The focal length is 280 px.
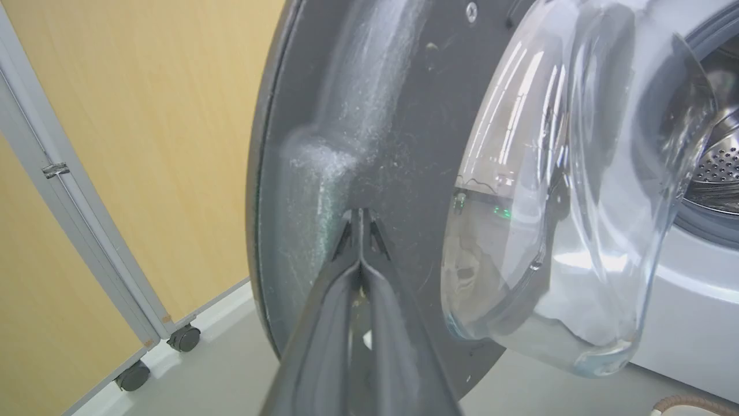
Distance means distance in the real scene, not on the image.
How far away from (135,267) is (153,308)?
0.120 m

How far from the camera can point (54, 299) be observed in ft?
1.682

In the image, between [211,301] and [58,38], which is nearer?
[58,38]

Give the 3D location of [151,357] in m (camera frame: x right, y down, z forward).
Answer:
(-0.556, 0.407, 0.704)

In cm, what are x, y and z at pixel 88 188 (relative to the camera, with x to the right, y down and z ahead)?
(-54.4, -2.6, 52.9)

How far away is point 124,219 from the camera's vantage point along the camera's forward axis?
0.589m

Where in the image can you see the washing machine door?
(405, 138)

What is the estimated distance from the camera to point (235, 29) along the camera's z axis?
680 mm

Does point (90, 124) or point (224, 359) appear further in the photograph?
point (224, 359)

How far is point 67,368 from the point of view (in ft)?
1.784

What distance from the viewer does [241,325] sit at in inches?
30.54

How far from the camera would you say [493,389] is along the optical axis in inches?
20.97

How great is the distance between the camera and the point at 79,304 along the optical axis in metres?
0.550

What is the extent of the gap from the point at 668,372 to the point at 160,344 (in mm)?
1132

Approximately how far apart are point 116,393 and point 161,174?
1.759 ft

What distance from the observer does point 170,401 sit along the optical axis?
604 mm

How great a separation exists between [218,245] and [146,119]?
1.173ft

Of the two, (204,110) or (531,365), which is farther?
(204,110)
